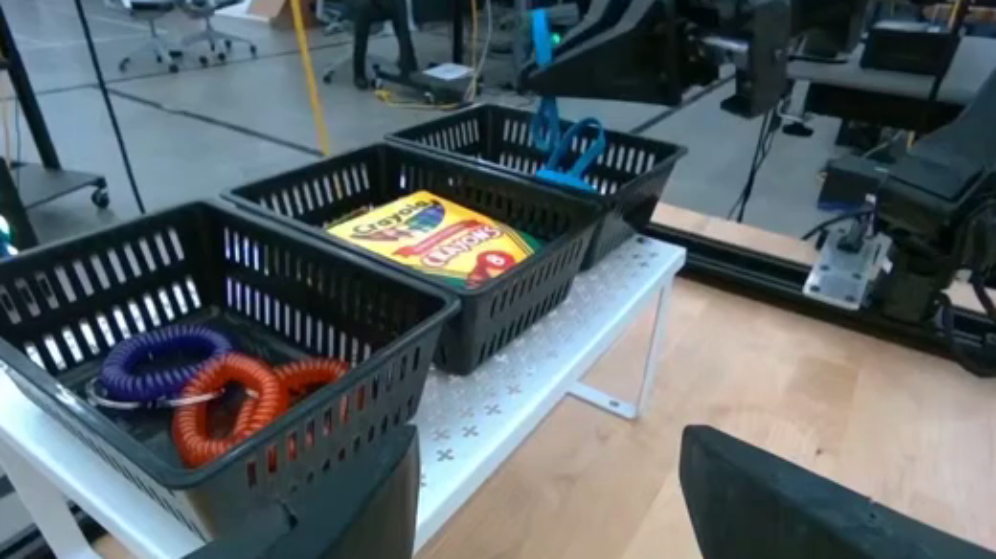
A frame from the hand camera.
How far must I translate sideways so my jaws align with the orange coil seen at <232, 368> in meters? Digits only. Count right as positive.
-0.113
